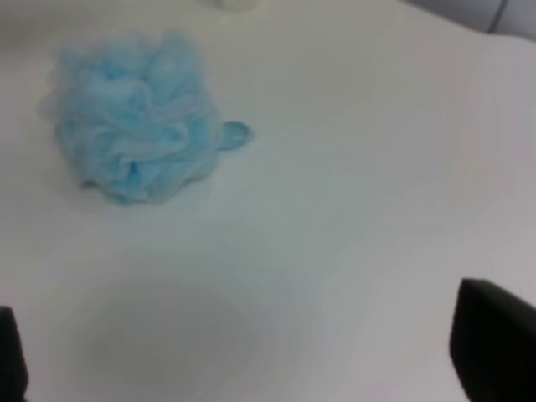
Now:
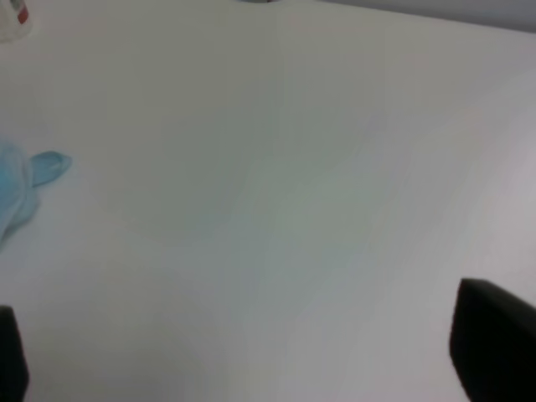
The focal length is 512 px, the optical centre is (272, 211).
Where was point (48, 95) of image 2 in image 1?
[254, 71]
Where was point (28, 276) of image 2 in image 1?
[188, 227]
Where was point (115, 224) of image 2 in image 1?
[275, 207]
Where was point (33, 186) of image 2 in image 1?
[217, 149]
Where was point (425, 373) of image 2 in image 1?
out of view
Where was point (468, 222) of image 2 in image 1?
out of view
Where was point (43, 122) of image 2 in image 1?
[242, 94]
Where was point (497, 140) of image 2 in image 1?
out of view
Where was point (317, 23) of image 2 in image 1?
out of view
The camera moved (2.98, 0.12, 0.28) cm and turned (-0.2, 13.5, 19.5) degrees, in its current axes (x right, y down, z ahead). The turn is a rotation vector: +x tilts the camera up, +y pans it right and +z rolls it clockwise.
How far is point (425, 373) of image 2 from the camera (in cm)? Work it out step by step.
In image 1: out of view, so can't triangulate
Depth by eye ≈ 35.7 cm
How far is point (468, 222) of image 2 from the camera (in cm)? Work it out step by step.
In image 1: out of view, so can't triangulate
Depth by eye ≈ 43.0 cm
